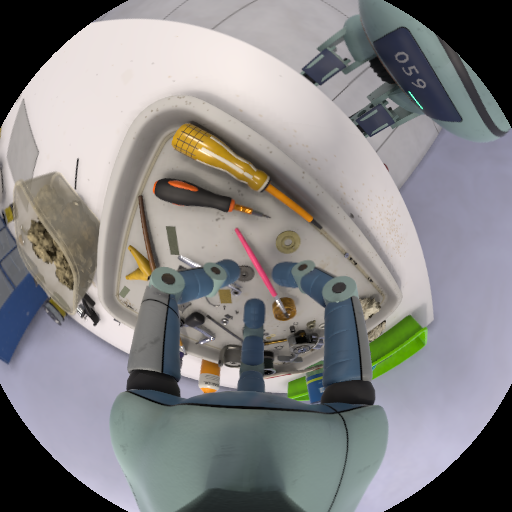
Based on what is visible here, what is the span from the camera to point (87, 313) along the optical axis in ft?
0.77

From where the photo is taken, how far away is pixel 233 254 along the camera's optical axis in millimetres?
188

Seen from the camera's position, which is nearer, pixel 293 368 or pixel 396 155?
pixel 293 368

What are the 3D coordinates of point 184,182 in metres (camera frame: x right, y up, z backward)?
(-0.061, 0.063, -0.129)

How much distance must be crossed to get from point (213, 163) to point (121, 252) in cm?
17.0

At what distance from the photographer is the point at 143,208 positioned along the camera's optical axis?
0.483 ft

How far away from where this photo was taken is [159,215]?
157 mm

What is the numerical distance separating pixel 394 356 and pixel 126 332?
2.965 feet

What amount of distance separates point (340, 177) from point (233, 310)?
0.715 feet

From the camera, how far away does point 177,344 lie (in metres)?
0.05

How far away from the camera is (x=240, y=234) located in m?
0.17

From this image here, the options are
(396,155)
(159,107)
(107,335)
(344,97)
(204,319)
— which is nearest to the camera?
(159,107)

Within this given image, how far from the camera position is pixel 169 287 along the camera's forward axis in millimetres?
71

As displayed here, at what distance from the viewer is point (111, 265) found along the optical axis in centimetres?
17.8

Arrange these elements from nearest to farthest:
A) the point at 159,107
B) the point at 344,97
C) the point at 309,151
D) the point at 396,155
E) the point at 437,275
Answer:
the point at 159,107, the point at 309,151, the point at 437,275, the point at 344,97, the point at 396,155

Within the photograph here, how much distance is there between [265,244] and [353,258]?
0.386 ft

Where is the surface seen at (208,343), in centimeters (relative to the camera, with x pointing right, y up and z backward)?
(-9.2, -17.0, -29.7)

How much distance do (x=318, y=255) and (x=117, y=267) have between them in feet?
0.89

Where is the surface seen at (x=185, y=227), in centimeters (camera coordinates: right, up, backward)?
(-7.3, 3.0, -16.7)

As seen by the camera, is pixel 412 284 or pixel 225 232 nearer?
pixel 225 232

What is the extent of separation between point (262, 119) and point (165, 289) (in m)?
0.15

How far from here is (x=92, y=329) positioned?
1.038 ft

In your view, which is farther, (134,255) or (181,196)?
(134,255)
